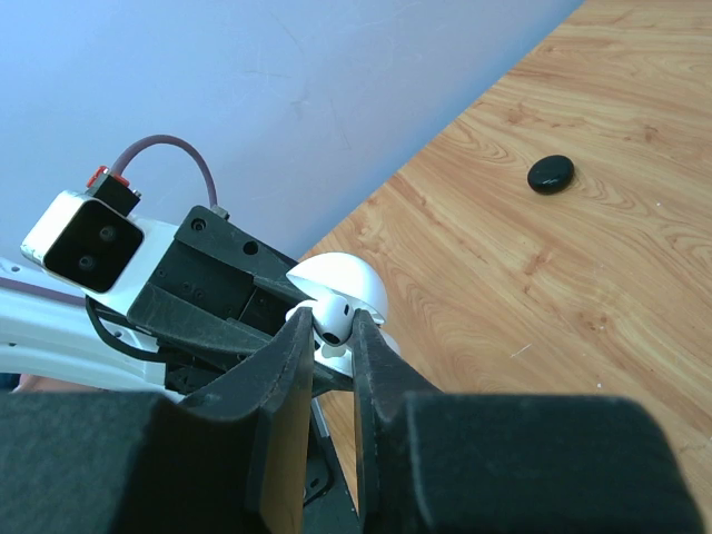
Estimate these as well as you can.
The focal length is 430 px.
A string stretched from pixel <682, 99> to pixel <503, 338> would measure 318 mm.
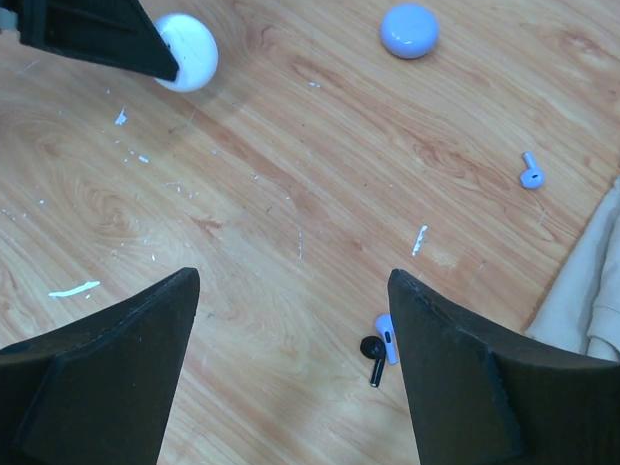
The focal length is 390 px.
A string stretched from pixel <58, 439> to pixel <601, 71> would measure 459 mm.
